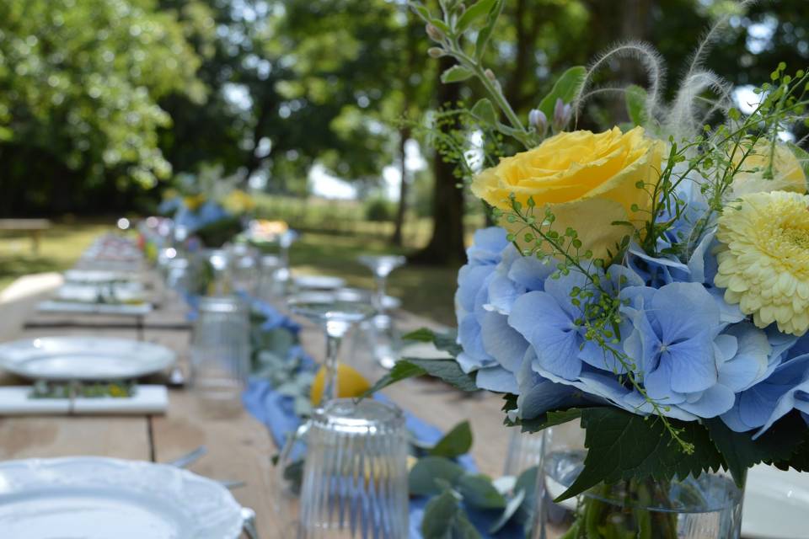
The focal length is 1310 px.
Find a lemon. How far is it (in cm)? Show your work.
Pixel: (343, 383)
Edge pixels: (312, 387), (366, 380)
Size in pixels = √((366 - 312)² + (387 - 380)²) = 54 px
Real size ≈ 5.9 cm
Depth = focal length · real size / size in pixels = 1310 · 5.9 / 54 = 143.1 cm
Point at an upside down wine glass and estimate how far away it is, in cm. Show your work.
Pixel: (379, 304)
Edge pixels: (381, 255), (386, 368)
Size in pixels = √((386 - 381)² + (368 - 255)²) = 113 px
Real size ≈ 16.9 cm
Depth = focal length · real size / size in pixels = 1310 · 16.9 / 113 = 195.9 cm
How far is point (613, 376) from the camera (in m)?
1.03
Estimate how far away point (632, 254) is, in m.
1.04
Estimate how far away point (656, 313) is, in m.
1.03
